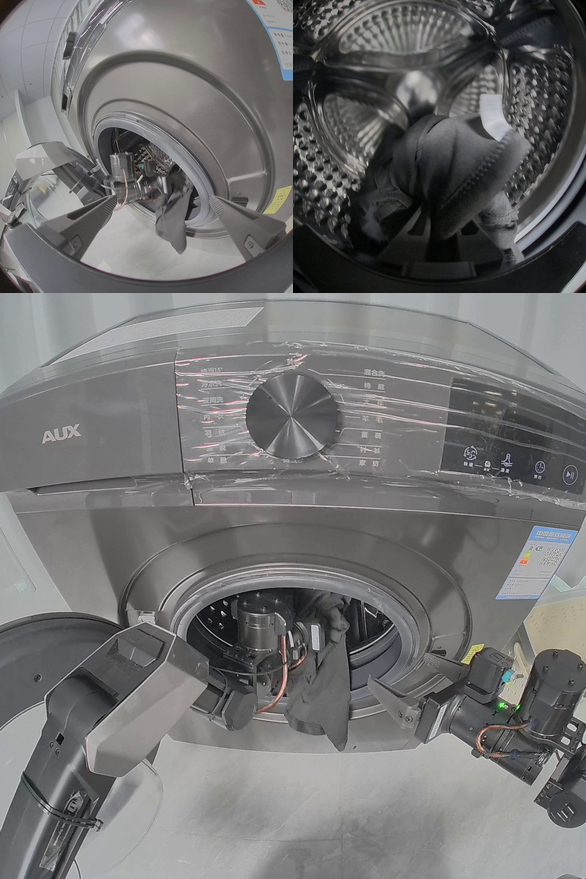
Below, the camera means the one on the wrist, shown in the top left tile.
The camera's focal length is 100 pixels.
**Depth reading at point column 88, row 107?
(A) 18.8cm
(B) 9.6cm**
(A)

**Which of point column 152, row 107 and point column 129, row 148 is the camera farther from?
(A) point column 129, row 148
(B) point column 152, row 107**
(A)

**Figure out whether point column 200, row 83 or point column 155, row 95 is nearer the camera.
(A) point column 155, row 95
(B) point column 200, row 83**
(B)

